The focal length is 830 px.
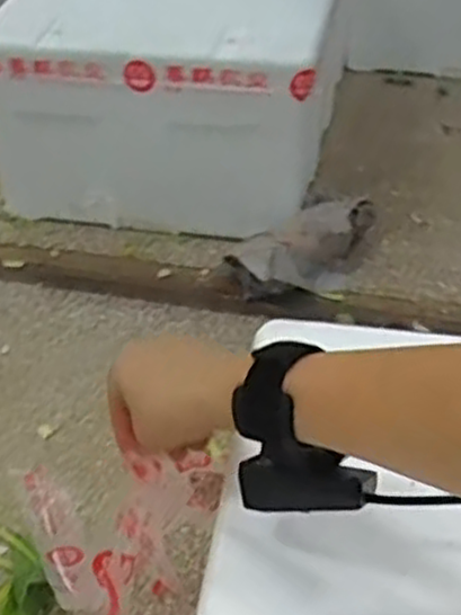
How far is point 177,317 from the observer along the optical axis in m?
1.05

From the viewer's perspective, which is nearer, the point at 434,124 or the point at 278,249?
the point at 278,249

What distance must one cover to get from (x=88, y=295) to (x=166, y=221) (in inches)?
6.75

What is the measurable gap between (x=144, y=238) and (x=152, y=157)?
0.12 metres

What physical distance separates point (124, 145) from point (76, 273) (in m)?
0.18

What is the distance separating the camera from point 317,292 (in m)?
1.07

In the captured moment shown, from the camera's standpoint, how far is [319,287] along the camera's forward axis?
1.07m

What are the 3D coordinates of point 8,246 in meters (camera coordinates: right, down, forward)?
(-0.312, -0.086, 1.167)

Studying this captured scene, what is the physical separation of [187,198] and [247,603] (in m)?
0.76

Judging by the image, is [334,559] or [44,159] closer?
[334,559]

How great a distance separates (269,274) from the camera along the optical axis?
102.8 cm

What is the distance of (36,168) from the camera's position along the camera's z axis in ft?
3.80

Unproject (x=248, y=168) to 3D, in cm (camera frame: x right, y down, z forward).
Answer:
(2.2, -17.5, 108.4)

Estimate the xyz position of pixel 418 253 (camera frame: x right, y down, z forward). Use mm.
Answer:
(255, -71, 1156)

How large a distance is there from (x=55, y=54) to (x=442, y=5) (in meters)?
0.74

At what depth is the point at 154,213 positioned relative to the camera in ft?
3.81

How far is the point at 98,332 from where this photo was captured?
1019 millimetres

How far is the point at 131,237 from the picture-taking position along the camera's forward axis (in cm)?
117.9

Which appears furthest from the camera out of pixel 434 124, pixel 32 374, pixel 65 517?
pixel 434 124

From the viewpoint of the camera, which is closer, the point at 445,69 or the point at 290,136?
the point at 290,136

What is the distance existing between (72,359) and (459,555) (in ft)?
2.01

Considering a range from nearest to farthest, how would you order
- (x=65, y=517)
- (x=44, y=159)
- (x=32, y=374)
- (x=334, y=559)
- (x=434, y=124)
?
(x=334, y=559)
(x=65, y=517)
(x=32, y=374)
(x=44, y=159)
(x=434, y=124)

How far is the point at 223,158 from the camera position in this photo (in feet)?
3.54
